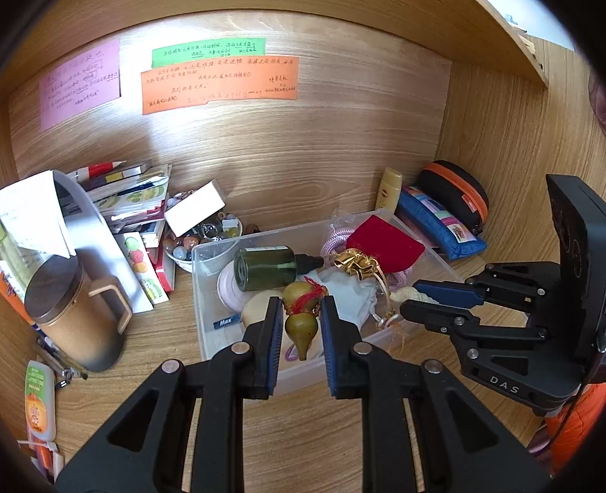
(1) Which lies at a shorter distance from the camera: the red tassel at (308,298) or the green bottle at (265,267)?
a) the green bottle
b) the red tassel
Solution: b) the red tassel
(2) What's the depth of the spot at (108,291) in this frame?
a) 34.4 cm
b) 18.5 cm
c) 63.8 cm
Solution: b) 18.5 cm
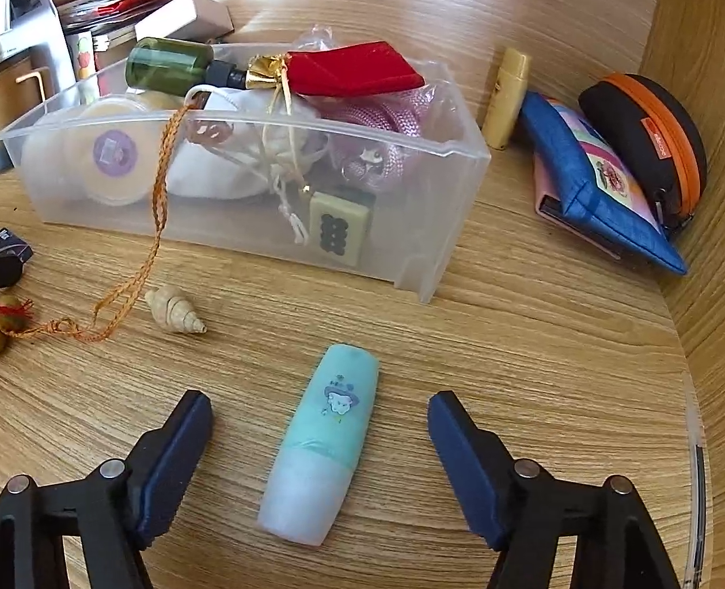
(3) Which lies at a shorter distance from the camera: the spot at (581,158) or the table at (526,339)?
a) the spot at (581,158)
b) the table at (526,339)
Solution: b) the table at (526,339)
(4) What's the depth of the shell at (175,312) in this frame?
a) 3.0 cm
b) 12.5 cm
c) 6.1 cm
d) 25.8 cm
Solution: b) 12.5 cm
